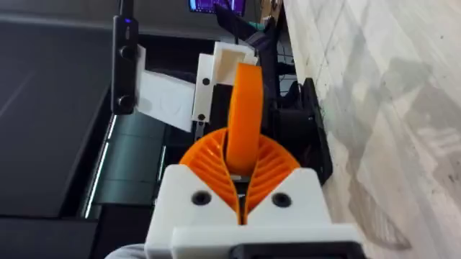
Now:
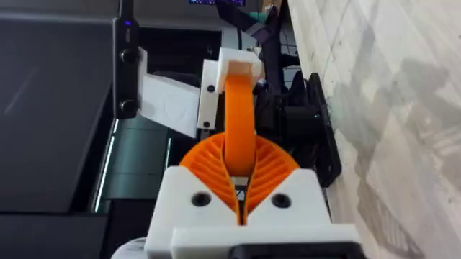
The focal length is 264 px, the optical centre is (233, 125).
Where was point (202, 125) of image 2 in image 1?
[197, 118]
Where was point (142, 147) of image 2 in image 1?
[136, 153]
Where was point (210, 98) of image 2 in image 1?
[205, 91]
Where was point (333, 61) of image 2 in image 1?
[327, 65]
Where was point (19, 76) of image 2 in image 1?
[15, 78]
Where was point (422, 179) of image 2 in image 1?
[408, 173]
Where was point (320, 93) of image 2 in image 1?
[313, 96]
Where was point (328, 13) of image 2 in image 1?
[322, 20]
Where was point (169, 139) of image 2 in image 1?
[164, 146]
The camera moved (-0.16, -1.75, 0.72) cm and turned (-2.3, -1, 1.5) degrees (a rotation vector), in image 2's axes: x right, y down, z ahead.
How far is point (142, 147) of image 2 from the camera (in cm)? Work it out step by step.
In image 1: (136, 153)
Lens distortion: small
Corrected for the turn = (136, 153) rotated by (2.3, 1, -1.5) degrees = (142, 145)
Shift in y = 145 - 147 = -2 px, too small to triangulate
Depth ≈ 339.3 cm
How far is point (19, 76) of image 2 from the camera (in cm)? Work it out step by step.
In image 1: (15, 78)
Lens distortion: small
Corrected for the turn = (15, 78) rotated by (2.3, 1, -1.5) degrees = (20, 73)
Shift in y = 73 - 76 = -3 px, too small to triangulate
Depth ≈ 223.9 cm
